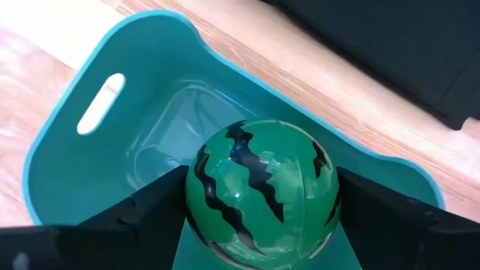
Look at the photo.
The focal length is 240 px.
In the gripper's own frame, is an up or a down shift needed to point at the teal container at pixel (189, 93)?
Up.
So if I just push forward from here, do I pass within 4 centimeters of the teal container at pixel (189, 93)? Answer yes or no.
no
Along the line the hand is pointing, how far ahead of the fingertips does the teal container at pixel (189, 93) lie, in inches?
2.2 inches forward.
